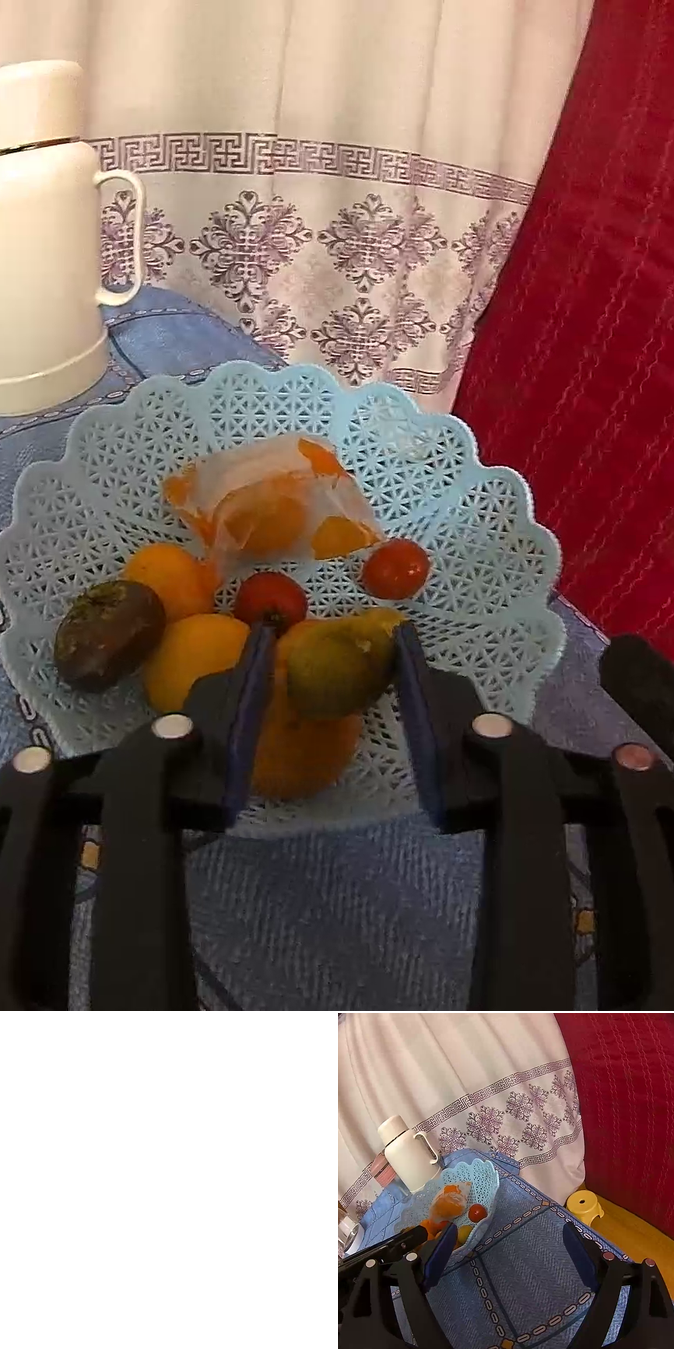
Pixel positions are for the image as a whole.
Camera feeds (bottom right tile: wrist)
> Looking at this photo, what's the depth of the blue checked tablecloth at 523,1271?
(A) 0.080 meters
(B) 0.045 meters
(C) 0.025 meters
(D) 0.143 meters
(D) 0.143 meters
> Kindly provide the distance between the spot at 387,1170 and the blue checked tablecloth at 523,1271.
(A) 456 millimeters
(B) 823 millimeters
(A) 456 millimeters
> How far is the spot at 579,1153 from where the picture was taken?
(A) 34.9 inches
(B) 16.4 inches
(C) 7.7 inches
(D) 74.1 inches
(A) 34.9 inches
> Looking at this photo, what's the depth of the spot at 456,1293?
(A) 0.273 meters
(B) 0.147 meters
(B) 0.147 meters
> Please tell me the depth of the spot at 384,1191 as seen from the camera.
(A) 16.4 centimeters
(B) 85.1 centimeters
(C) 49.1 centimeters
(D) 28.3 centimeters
(C) 49.1 centimeters
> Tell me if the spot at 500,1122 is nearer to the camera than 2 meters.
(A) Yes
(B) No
(A) Yes
